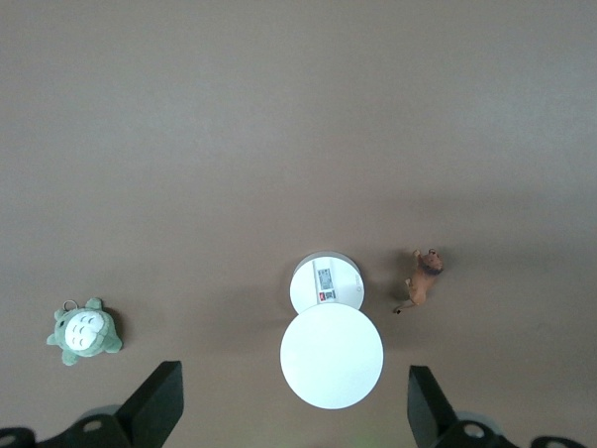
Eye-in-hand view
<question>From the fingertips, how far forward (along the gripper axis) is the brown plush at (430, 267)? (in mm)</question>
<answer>About 400 mm along the axis.</answer>
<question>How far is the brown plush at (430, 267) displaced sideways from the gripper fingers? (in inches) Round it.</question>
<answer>My estimate is 7 in to the right.</answer>
